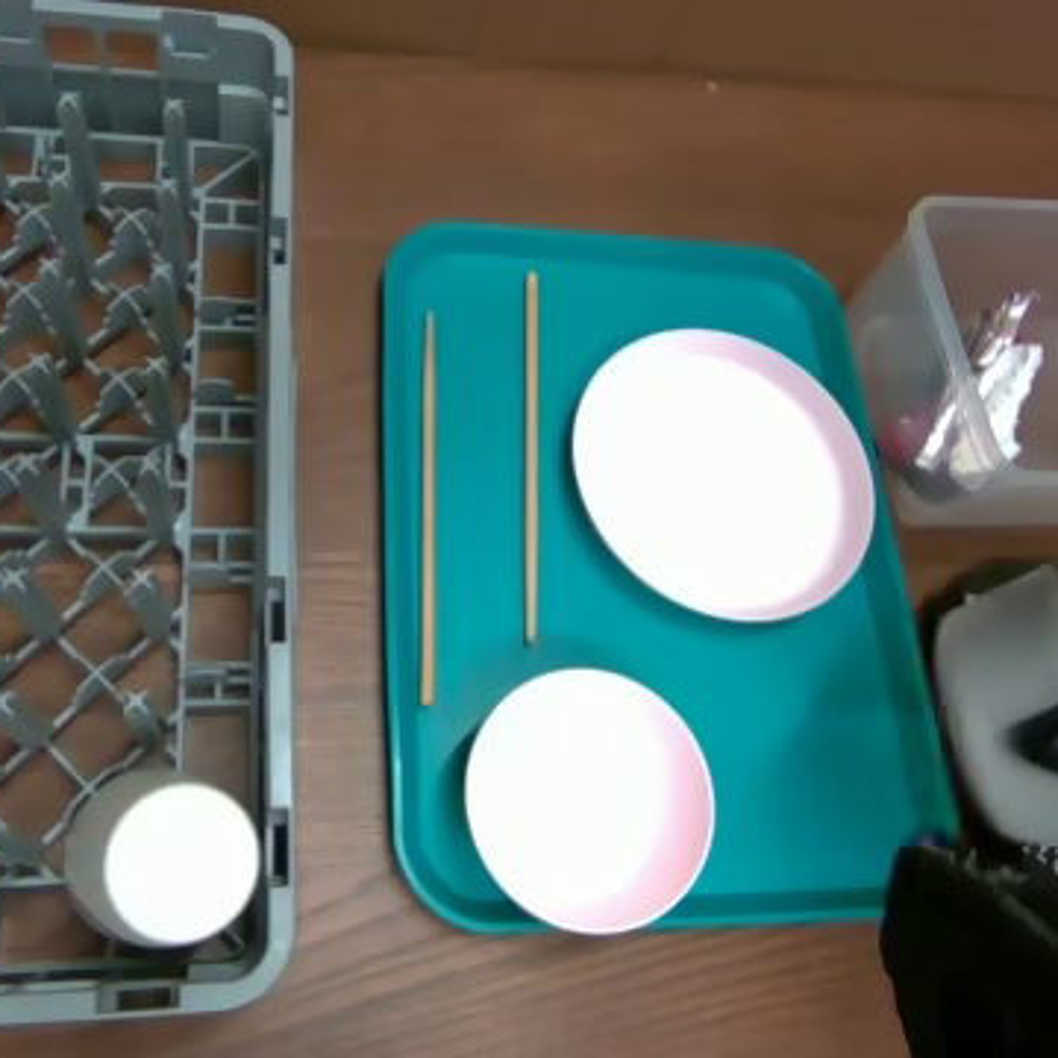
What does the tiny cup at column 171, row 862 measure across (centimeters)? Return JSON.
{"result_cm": 7.2}
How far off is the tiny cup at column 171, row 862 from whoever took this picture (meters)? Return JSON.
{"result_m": 0.347}
